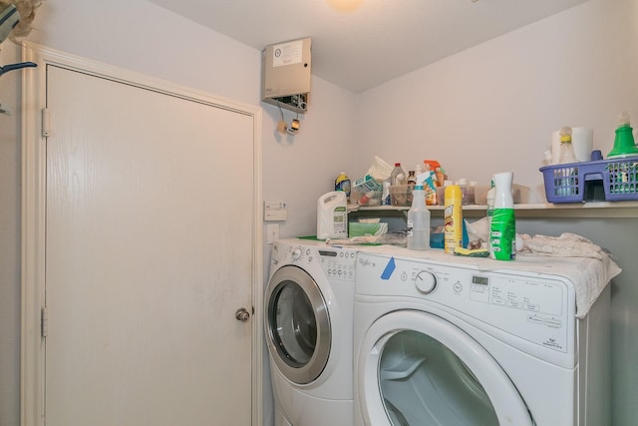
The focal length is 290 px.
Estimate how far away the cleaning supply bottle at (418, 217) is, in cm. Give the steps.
Opposite edges: (419, 185), (418, 250)
Physical span ≈ 28.0 cm
Span in the image = √((419 - 418)² + (250 - 185)²) = 65 px
Distance = focal length · physical span / span in the image = 290 · 28.0 / 65 = 124.9 cm
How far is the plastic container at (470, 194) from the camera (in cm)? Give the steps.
Opposite edges: (469, 181), (469, 204)
Physical span ≈ 11.7 cm
Span in the image = 204 - 181 = 23 px
Distance = focal length · physical span / span in the image = 290 · 11.7 / 23 = 147.5 cm
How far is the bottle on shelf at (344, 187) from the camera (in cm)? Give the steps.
Opposite edges: (347, 175), (347, 200)
Physical span ≈ 16.4 cm
Span in the image = 200 - 175 = 25 px
Distance = focal length · physical span / span in the image = 290 · 16.4 / 25 = 190.2 cm
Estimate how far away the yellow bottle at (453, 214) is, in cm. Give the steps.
Opposite edges: (453, 184), (453, 253)
Physical span ≈ 26.8 cm
Span in the image = 253 - 184 = 69 px
Distance = focal length · physical span / span in the image = 290 · 26.8 / 69 = 112.6 cm
